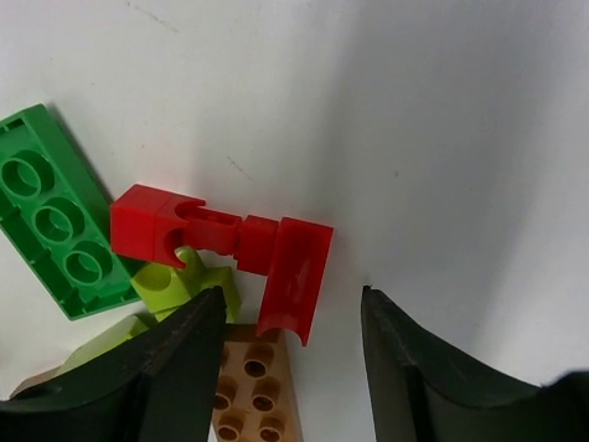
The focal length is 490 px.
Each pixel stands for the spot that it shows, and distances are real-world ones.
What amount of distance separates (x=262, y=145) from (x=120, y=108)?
1.63 inches

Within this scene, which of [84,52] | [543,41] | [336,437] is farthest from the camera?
[336,437]

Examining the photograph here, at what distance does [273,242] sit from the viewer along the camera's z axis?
143 mm

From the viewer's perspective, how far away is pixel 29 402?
0.06 metres

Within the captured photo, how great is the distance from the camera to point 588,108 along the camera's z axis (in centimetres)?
11.8

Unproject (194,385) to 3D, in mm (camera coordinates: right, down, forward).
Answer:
(-23, 38, 112)

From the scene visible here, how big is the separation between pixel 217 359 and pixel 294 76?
0.08 m

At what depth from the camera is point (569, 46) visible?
113mm

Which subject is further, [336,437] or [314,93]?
[336,437]

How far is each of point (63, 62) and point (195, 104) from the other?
1.50 inches

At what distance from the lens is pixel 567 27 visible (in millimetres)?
111

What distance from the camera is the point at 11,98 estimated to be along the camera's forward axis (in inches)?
5.68

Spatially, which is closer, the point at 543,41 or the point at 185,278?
the point at 543,41

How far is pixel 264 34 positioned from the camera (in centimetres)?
12.4

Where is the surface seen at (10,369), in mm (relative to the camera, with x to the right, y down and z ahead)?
(-116, 61, 199)

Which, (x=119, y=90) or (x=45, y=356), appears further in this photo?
(x=45, y=356)

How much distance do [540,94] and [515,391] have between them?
0.264 feet

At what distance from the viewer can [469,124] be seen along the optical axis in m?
0.12

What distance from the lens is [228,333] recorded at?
0.16 metres

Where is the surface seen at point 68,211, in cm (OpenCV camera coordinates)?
(-6.7, -0.3, 14.6)

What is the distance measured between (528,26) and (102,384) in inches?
4.61

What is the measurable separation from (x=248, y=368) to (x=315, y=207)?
0.06 m

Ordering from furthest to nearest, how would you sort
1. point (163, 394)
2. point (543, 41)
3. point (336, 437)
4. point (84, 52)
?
point (336, 437), point (84, 52), point (543, 41), point (163, 394)
